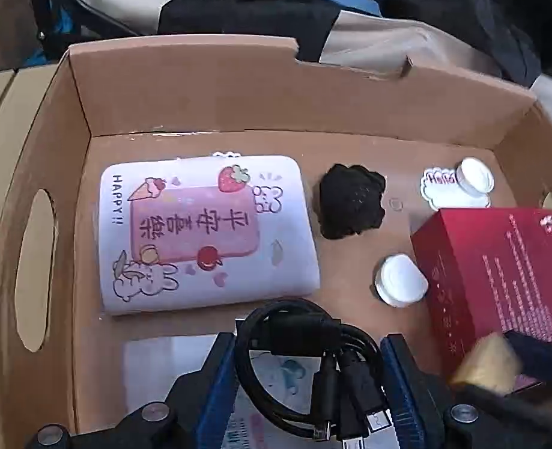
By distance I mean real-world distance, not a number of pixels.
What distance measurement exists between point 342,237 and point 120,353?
129 millimetres

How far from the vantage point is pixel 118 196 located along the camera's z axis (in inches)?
6.62

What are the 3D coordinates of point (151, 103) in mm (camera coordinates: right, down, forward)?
(-71, -68, 193)

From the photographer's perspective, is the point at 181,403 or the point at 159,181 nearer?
the point at 181,403

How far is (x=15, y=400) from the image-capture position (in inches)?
3.69

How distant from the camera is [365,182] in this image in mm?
185

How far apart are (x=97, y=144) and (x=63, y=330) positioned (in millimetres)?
113

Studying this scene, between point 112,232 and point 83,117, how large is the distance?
0.079m

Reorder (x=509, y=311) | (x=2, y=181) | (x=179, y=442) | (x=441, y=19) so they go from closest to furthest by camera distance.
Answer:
(x=179, y=442) < (x=509, y=311) < (x=2, y=181) < (x=441, y=19)

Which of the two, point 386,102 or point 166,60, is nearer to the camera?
point 166,60

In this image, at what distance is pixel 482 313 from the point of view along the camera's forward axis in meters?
0.155

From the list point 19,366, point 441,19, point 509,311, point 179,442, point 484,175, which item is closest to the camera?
point 179,442

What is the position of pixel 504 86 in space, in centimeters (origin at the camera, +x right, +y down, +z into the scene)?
(15.4, -9.9, 20.7)

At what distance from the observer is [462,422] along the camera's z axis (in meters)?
0.065

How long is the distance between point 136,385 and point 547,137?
0.286 meters

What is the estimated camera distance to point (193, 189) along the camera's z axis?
0.178 m

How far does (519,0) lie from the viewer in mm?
264

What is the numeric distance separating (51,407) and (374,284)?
0.170 metres

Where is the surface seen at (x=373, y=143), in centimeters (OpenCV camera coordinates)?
(6.5, -5.6, 24.0)

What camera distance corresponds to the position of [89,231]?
18.0 cm

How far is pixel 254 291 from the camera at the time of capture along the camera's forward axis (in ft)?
0.552

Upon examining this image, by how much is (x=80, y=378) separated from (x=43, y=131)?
0.114 meters

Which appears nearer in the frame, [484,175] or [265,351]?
[265,351]
